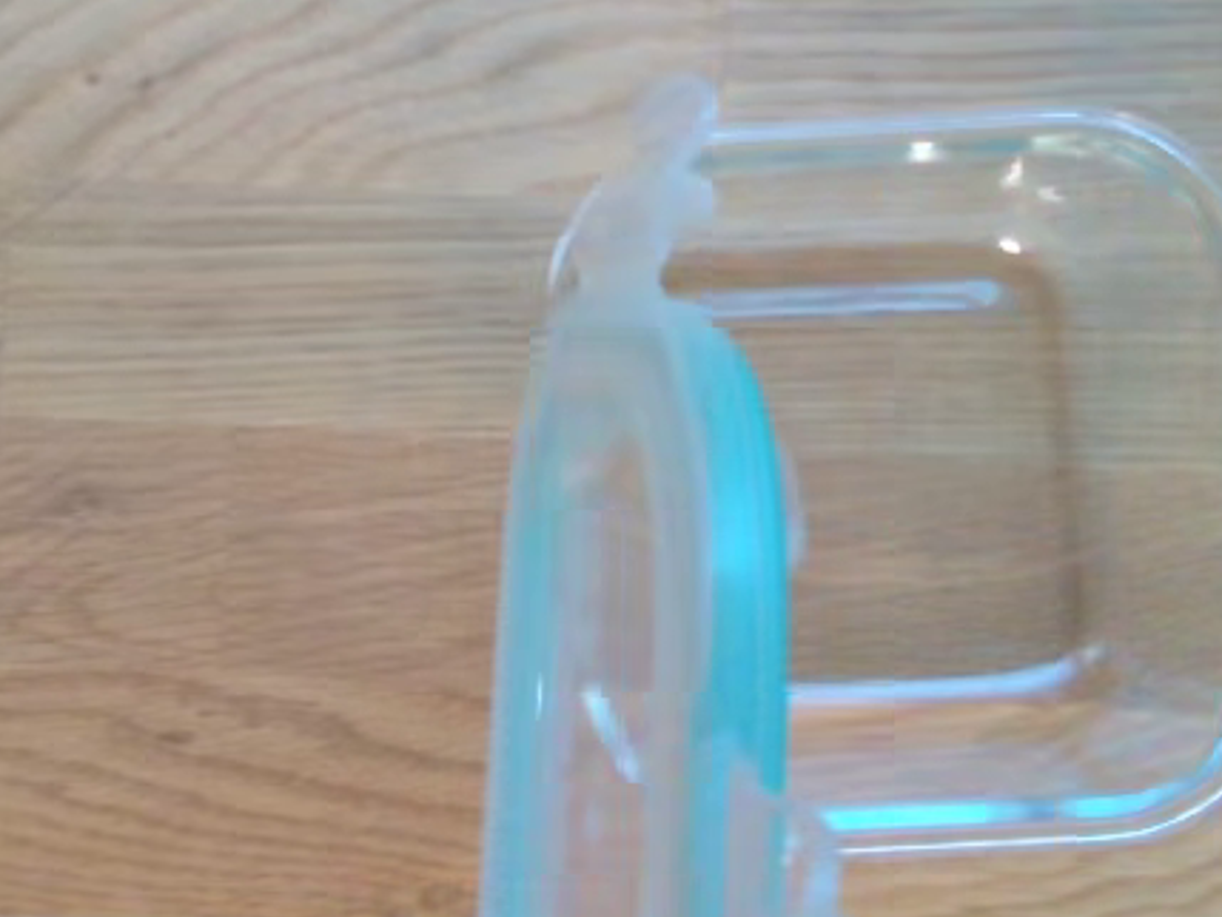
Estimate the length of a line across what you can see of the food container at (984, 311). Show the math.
Real size: about 15.1 cm
Opposite edges: (867, 854), (914, 123)
Apparent size = sqrt((914 - 867)^2 + (854 - 123)^2) = 733 px
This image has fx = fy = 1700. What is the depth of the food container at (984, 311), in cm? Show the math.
Distance = focal length * real size / apparent size = 1700 * 15.1 / 733 = 35.0 cm
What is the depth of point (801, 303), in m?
0.360
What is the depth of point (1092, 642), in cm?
35.4
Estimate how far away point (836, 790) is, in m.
0.352
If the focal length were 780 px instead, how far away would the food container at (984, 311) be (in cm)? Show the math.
Distance = focal length * real size / apparent size = 780 * 15.1 / 733 = 16.1 cm
